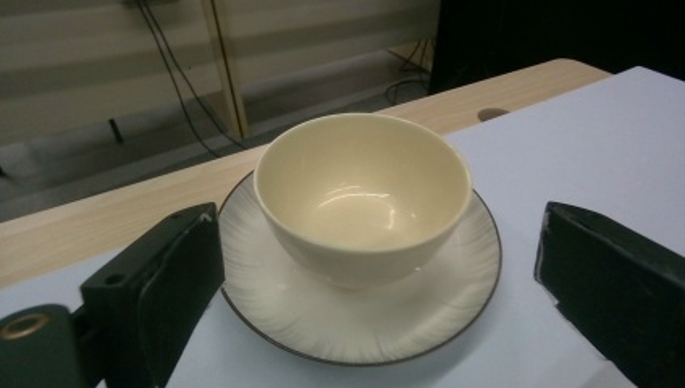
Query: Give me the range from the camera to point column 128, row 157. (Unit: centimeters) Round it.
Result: It's about 144 cm away.
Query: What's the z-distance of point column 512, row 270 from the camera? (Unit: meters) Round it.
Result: I'd say 0.24 m.
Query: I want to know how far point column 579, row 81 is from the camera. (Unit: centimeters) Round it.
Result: 49 cm, roughly.
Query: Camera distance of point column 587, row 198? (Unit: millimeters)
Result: Estimated at 288 mm.
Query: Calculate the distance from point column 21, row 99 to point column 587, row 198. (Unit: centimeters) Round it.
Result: They're about 137 cm apart.
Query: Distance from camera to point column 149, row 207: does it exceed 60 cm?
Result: No
